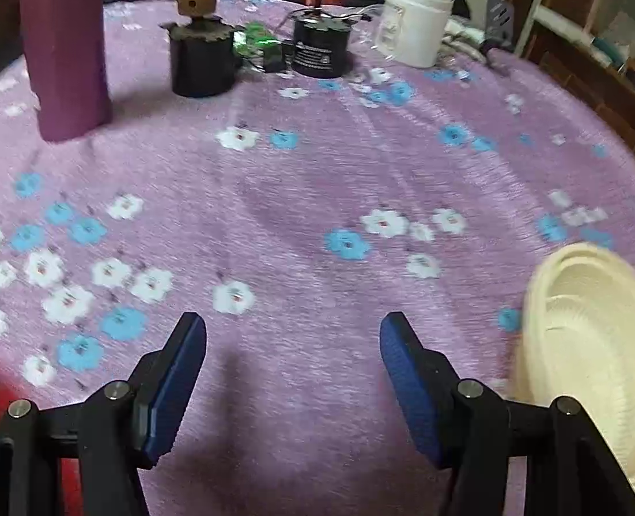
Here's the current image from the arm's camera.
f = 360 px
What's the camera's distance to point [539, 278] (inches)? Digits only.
6.1
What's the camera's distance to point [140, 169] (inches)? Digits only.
7.9
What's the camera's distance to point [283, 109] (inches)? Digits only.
10.6
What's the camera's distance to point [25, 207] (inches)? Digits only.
6.5
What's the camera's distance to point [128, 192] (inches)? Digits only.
7.4
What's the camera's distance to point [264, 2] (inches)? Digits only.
17.6
